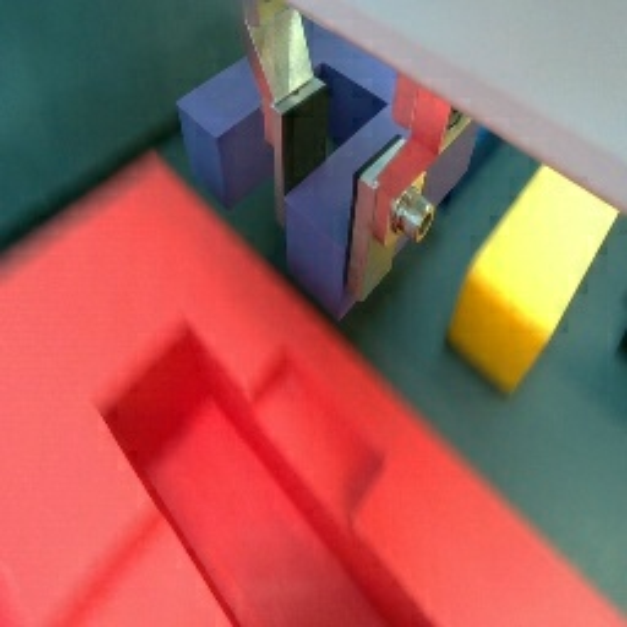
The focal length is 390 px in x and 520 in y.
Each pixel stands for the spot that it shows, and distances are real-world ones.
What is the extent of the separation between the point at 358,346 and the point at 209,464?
0.081 meters

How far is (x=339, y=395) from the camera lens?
118 millimetres

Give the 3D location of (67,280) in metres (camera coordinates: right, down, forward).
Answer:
(-0.087, -0.010, 0.138)

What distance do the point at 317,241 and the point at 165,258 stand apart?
0.187ft

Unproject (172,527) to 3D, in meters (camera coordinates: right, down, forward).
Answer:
(-0.040, 0.048, 0.115)

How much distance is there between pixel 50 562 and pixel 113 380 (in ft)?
0.130

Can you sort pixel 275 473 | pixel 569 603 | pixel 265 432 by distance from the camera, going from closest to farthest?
1. pixel 569 603
2. pixel 265 432
3. pixel 275 473

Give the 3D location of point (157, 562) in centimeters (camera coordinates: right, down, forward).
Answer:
(-4.1, 5.1, 10.6)

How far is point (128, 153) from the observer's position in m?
0.252

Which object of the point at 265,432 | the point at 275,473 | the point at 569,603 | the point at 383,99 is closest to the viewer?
the point at 569,603

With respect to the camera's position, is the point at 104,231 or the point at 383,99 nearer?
the point at 104,231

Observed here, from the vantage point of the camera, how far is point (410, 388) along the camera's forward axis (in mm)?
179

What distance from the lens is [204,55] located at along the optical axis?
27.4 centimetres

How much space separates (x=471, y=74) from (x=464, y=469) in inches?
3.08

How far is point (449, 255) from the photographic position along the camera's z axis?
0.216 metres

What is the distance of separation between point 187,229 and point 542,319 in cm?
14.2

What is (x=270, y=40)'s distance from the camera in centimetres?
12.5

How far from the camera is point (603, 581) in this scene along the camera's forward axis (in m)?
0.142

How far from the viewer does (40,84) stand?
22.2cm

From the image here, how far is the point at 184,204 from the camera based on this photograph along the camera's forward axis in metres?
0.156

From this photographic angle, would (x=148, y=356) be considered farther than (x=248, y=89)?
No

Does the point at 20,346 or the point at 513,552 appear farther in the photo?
the point at 20,346

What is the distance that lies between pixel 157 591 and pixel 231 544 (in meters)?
0.043
